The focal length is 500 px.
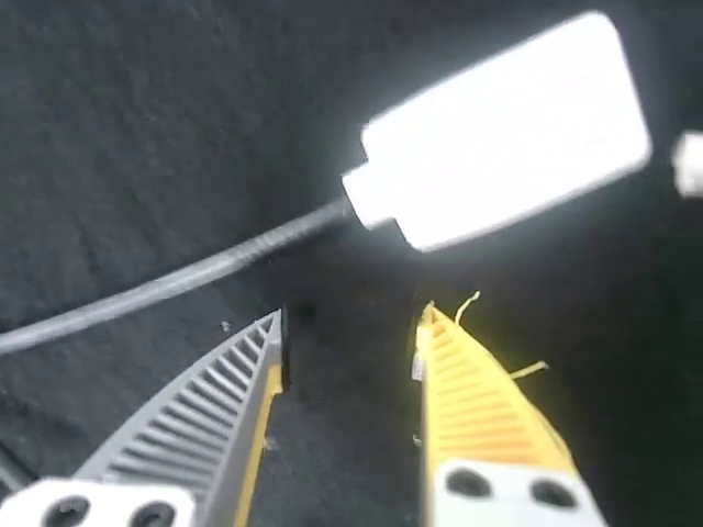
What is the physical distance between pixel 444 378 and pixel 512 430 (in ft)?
0.060

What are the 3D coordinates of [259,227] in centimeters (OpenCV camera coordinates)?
(-1.9, -0.7, 12.1)

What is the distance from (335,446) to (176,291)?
0.058 metres

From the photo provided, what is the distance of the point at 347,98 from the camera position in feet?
0.376

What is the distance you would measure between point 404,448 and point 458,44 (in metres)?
0.101

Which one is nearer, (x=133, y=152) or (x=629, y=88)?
(x=629, y=88)

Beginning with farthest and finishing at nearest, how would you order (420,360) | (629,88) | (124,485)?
(420,360) > (629,88) > (124,485)

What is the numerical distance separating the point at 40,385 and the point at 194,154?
7.4 cm

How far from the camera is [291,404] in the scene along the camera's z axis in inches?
5.17

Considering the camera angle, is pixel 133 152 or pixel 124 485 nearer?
pixel 124 485

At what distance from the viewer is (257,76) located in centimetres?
11.4

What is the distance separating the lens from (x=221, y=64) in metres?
0.113

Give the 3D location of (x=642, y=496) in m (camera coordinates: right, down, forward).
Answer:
(0.082, 0.065, 0.135)

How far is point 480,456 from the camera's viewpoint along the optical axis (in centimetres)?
8.6

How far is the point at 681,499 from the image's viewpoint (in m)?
0.135

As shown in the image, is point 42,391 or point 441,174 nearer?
point 441,174

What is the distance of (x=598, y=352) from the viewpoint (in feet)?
0.417

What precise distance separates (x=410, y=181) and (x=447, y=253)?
0.094 ft

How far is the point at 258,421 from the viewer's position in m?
0.100

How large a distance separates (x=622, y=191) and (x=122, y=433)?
0.118m

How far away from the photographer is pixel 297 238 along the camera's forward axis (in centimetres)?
12.2

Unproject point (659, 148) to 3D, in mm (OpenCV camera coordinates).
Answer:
(74, -25, 116)

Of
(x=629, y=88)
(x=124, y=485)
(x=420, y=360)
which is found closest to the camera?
(x=124, y=485)
